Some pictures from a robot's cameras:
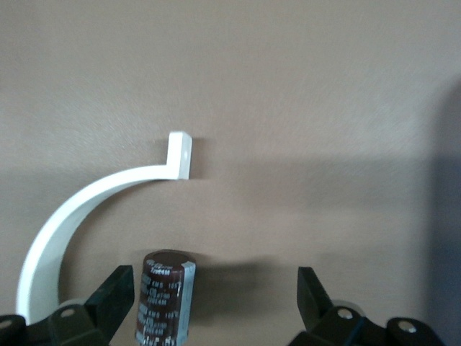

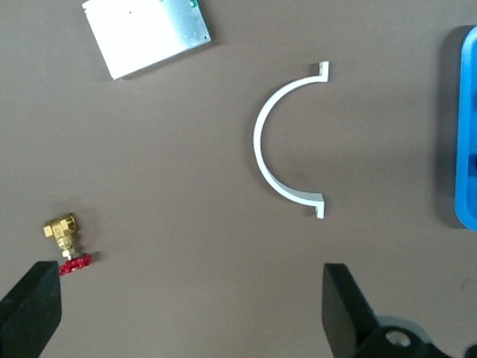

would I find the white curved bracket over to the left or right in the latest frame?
Right

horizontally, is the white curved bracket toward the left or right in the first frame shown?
Left

